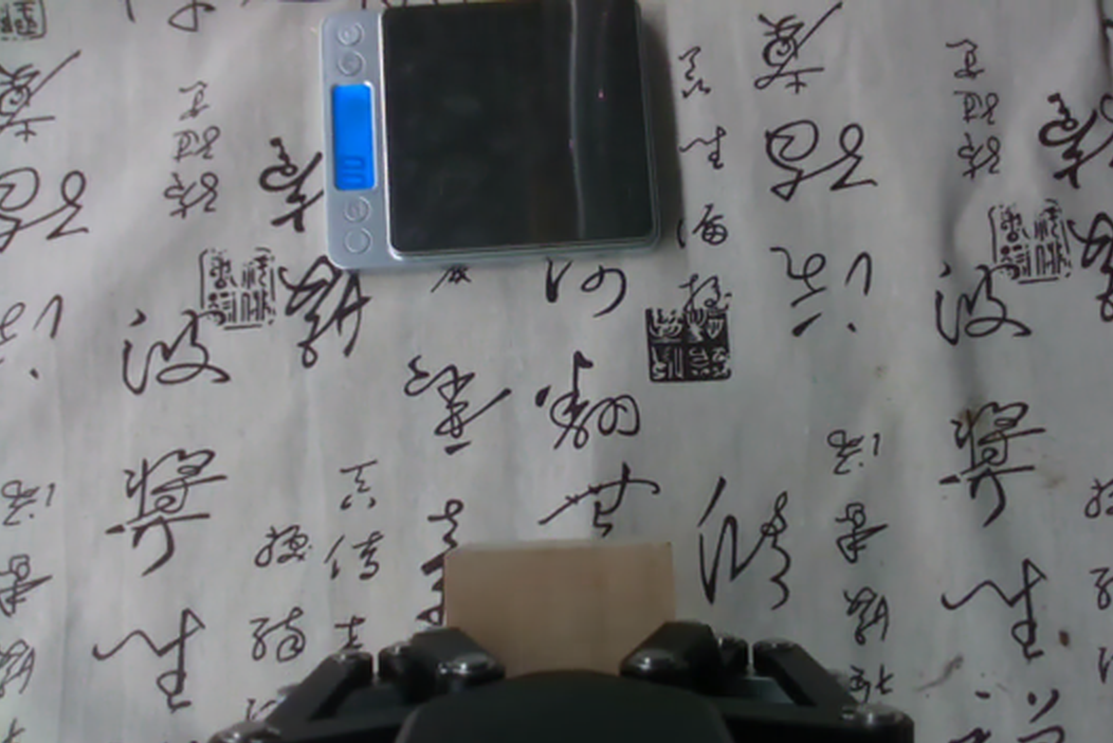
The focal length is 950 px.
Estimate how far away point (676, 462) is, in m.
0.348
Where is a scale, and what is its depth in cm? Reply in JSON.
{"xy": [491, 140], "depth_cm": 35.6}
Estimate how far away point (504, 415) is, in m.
0.351
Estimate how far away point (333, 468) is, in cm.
34.8
